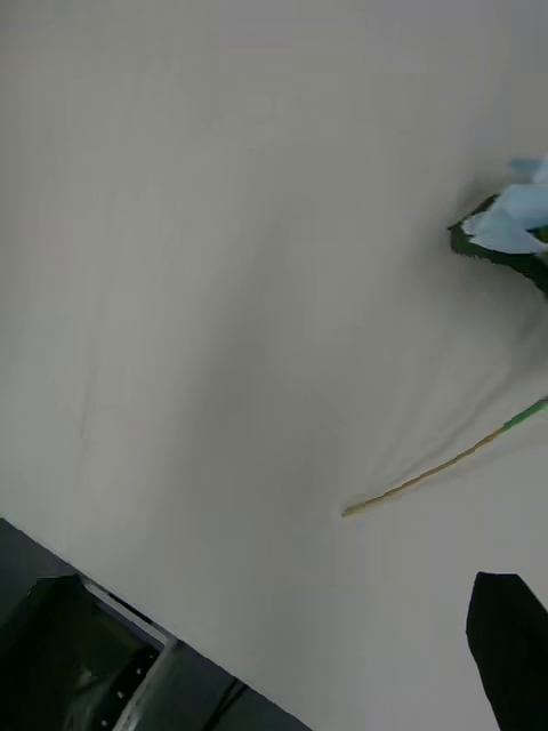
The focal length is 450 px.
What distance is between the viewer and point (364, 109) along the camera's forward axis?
0.257 m

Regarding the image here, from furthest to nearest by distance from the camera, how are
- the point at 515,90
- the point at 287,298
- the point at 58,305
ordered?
1. the point at 58,305
2. the point at 287,298
3. the point at 515,90

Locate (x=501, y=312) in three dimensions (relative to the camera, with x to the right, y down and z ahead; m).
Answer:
(0.130, -0.030, 0.248)

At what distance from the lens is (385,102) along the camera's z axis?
25.2 centimetres

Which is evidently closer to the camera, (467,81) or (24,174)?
(467,81)

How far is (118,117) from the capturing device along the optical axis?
0.328 meters

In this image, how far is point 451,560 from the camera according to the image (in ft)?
0.944

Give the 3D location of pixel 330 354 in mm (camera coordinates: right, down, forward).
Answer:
(41, -8, 295)

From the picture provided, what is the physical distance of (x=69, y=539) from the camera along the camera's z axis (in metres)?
0.448

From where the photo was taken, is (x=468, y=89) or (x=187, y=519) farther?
(x=187, y=519)

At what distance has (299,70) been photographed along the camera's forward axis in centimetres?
26.8

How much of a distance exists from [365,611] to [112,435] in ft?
0.814

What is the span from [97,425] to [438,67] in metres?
0.361

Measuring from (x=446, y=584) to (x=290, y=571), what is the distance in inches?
4.45

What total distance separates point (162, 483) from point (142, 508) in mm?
38

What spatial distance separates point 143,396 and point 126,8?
0.280m

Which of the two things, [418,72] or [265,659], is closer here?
[418,72]

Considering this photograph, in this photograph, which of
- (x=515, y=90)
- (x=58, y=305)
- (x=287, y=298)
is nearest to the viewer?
(x=515, y=90)

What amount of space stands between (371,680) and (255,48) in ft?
1.457

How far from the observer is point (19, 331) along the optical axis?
1.371ft

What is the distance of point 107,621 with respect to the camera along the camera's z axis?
67.9 centimetres

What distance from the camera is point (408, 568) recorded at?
30.1 centimetres

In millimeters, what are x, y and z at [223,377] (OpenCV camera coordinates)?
(-33, 8, 333)
